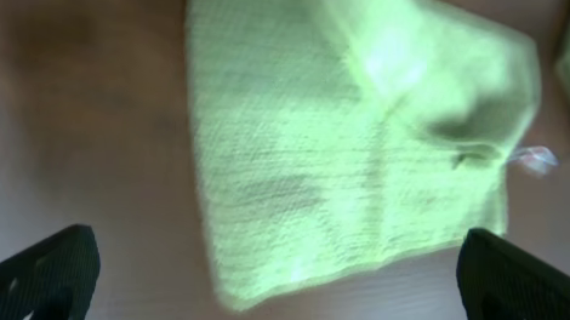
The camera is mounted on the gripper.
Prompt: If the hand keeps moving straight where it points, how far until the fingertips are level with the cloth at x=364, y=89 in m? Digits only.
Response: 0.149

Prompt: Is the cloth at x=364, y=89 left or right of the robot hand?
Response: right

